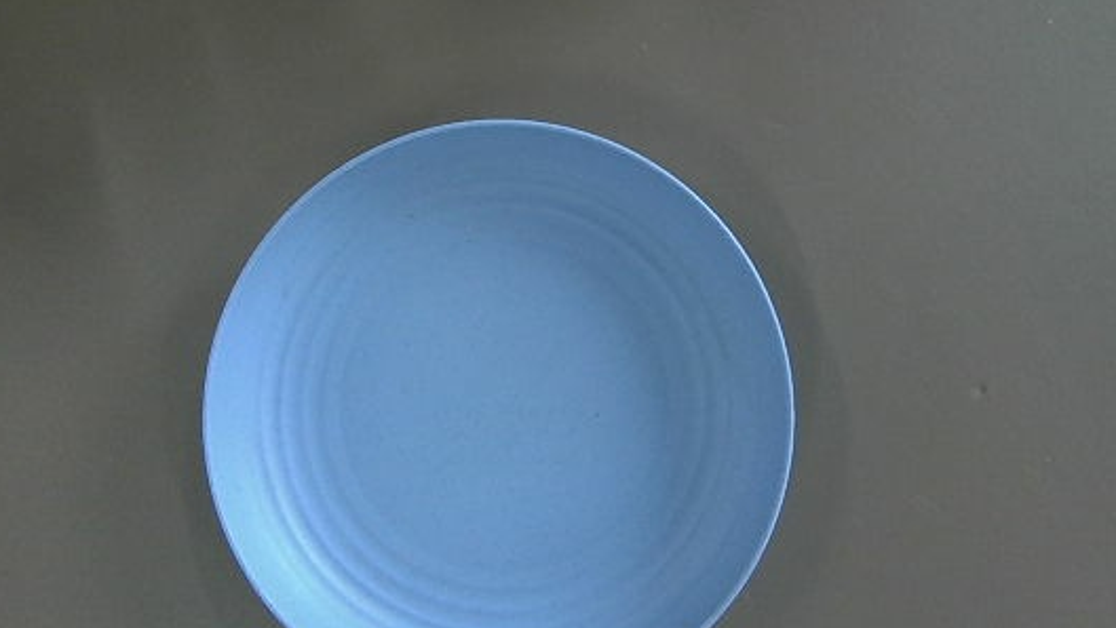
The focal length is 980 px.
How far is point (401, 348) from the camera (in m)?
0.402
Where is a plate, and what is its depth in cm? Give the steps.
Location: (501, 393)
Endpoints: (203, 417), (792, 417)
Apparent size = 792 - 203 = 589 px
Actual size ≈ 22.9 cm
Distance from the camera = focal length × actual size / apparent size = 980 × 22.9 / 589 = 38.1 cm
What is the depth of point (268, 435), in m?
0.390
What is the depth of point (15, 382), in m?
0.408
